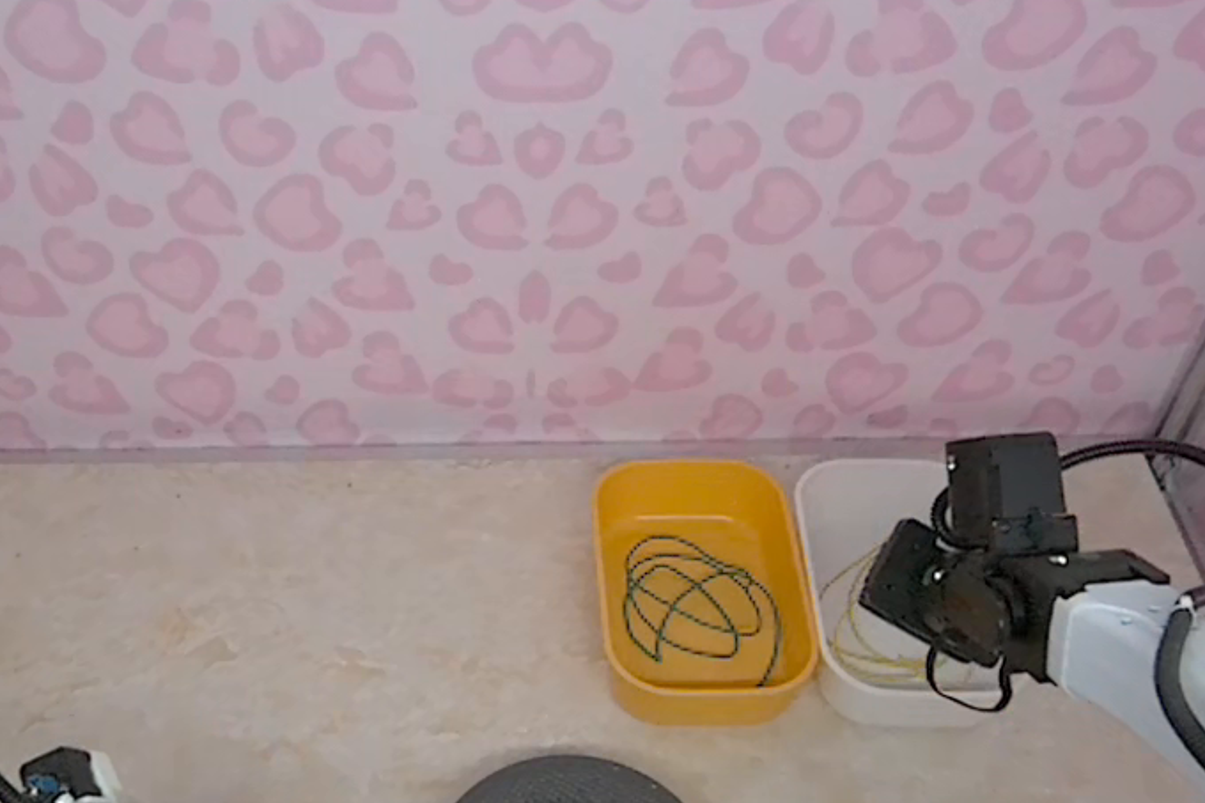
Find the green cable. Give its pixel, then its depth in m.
(677, 594), 1.111 m
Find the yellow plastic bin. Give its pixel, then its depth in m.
(707, 573), 1.119 m
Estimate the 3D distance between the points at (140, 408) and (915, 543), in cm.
70.4
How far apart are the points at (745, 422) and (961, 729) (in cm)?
36.2
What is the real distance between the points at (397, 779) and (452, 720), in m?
0.07
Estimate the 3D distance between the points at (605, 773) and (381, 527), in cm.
35.0
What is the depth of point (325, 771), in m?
1.02
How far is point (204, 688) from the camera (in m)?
1.08
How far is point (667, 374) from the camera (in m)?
1.21
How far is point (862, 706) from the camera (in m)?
1.03
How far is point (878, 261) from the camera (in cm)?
111.1
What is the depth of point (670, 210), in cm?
107.7
